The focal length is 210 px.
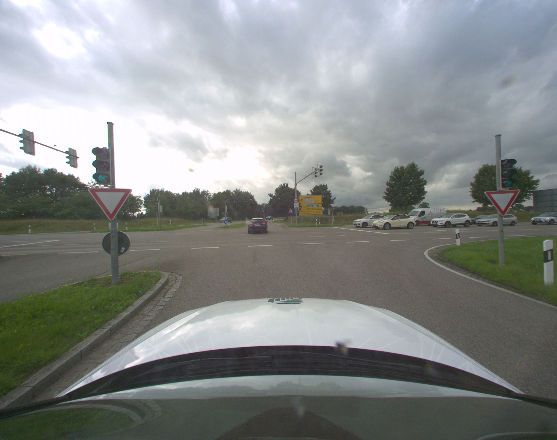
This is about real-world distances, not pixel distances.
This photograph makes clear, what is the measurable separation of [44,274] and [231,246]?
21.6 ft

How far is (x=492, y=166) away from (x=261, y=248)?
5437cm

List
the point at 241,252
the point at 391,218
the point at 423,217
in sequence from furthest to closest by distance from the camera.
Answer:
the point at 423,217
the point at 391,218
the point at 241,252

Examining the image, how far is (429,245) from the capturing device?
10.9 meters

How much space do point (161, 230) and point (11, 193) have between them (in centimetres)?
6496

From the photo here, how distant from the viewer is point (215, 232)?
21.7 m

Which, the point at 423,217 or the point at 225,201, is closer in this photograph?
the point at 423,217

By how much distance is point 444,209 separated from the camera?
2819cm

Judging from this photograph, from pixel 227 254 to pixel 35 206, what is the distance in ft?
182

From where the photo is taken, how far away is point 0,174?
140 ft

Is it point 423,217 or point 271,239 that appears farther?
point 423,217

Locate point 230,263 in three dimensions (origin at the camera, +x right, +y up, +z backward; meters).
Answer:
(-1.84, -1.54, -7.34)

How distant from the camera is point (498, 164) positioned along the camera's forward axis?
41081mm

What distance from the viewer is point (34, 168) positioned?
154ft

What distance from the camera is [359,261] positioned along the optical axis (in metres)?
7.20

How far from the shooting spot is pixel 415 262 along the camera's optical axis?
7.02m

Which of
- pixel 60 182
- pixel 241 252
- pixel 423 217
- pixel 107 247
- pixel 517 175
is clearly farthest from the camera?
pixel 60 182

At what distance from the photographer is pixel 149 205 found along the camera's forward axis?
524 centimetres

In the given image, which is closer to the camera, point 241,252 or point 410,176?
point 241,252

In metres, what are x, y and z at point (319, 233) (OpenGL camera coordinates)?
(3.24, -1.25, -18.30)

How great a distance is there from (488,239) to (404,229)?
28.5ft

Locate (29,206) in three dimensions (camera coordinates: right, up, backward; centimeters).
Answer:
(-4865, 237, -4012)

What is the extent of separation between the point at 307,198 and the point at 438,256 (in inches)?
884
